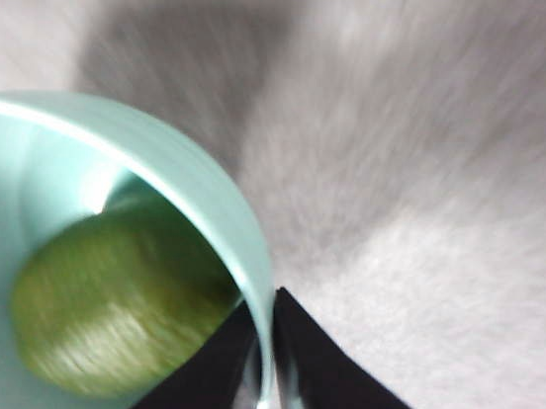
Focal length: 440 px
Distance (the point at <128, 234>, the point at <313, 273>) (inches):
3
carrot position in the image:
not in the image
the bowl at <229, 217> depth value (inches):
4
